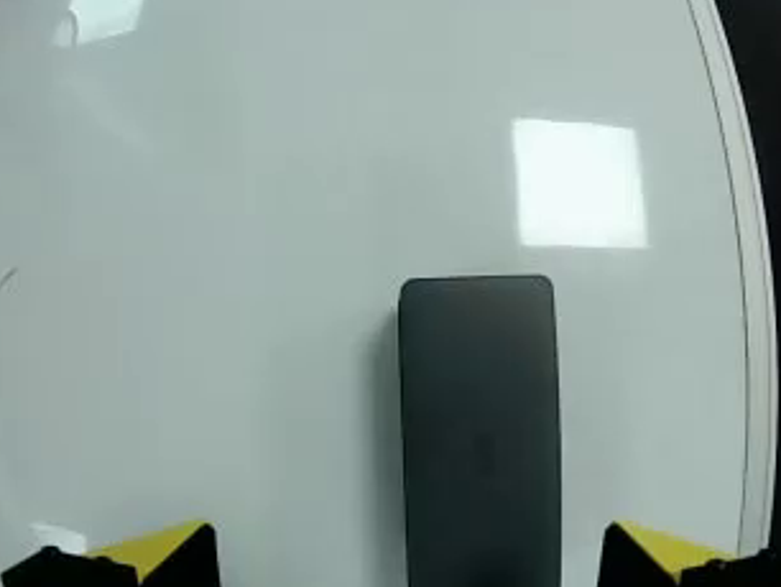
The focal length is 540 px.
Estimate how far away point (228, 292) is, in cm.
19.8
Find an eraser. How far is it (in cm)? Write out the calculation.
Position in the image: (476, 447)
Edges: (401, 454), (559, 449)
Apparent size = √((559 − 401)² + (454 − 449)²) = 158 px
Actual size ≈ 4.7 cm
Depth = focal length × actual size ÷ apparent size = 540 × 4.7 ÷ 158 = 16.1 cm
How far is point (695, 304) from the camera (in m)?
0.20
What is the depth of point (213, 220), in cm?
20.1
